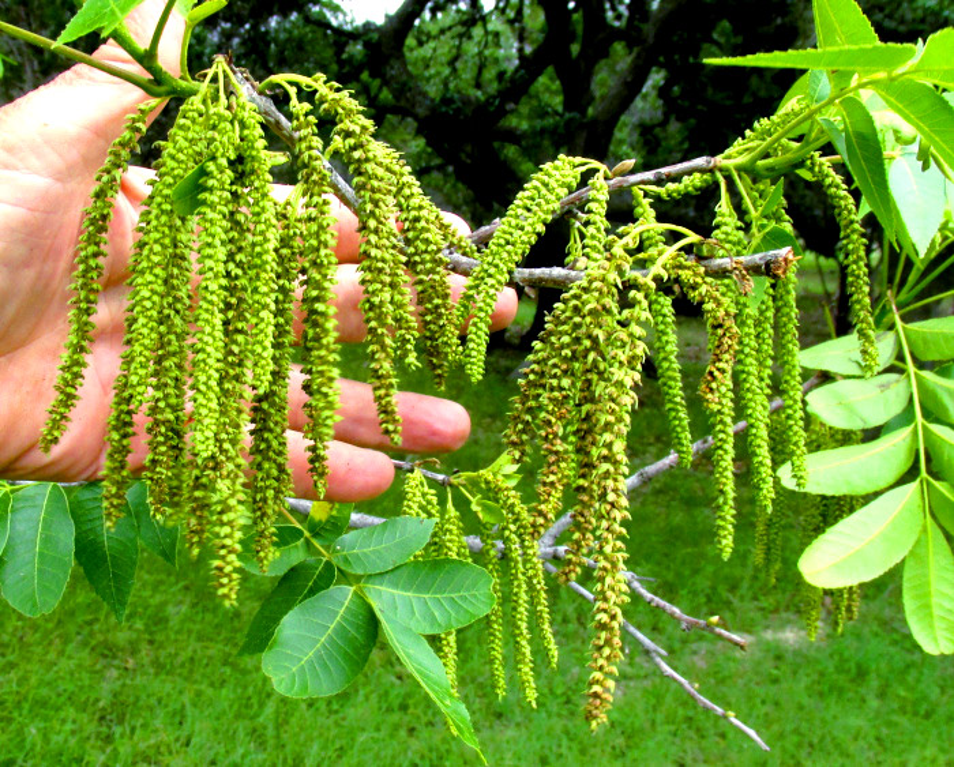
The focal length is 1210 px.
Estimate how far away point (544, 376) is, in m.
0.394
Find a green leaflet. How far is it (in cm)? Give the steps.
Location: (829, 59)
Edges: (703, 61), (913, 56)
Size in pixels = √((913 - 703)² + (61 - 56)²) = 210 px
Actual size ≈ 6.2 cm
Distance = focal length × actual size / size in pixels = 1210 × 6.2 / 210 = 35.7 cm
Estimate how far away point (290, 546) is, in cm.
48.5
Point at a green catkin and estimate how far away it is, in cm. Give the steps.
Location: (211, 327)
Edges: (195, 548), (220, 106)
Size in pixels = √((220 - 195)² + (548 - 106)²) = 443 px
Actual size ≈ 12.9 cm
Distance = focal length × actual size / size in pixels = 1210 × 12.9 / 443 = 35.2 cm
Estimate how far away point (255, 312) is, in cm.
36.2
